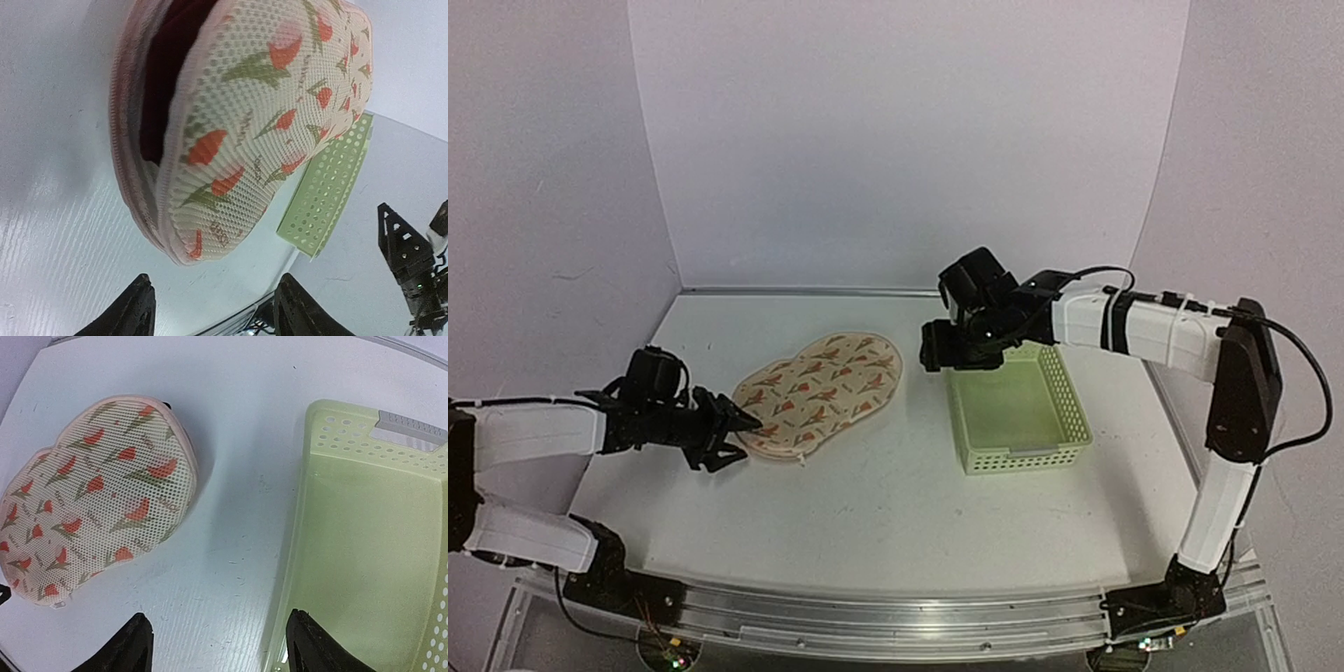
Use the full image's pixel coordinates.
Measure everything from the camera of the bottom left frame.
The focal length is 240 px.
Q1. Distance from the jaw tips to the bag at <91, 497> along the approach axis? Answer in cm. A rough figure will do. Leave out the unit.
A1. 14

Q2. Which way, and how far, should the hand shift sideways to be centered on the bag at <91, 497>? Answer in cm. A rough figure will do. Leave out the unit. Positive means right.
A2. -13

